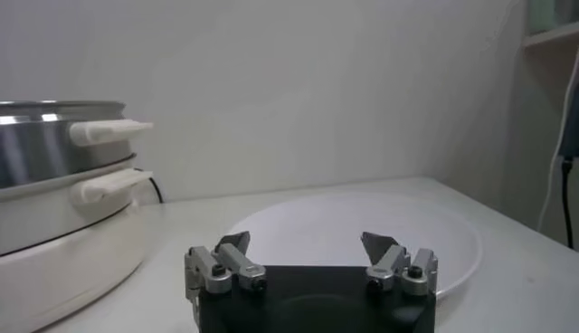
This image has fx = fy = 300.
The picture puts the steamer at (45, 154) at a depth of 27.5 cm.
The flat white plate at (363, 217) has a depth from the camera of 48.1 cm.
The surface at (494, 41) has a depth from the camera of 65.6 cm.
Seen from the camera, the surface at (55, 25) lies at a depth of 62.8 cm.
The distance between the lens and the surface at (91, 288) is 31.4 cm.
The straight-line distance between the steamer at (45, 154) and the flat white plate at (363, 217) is 41.3 cm.
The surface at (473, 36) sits 65.2 cm from the camera.
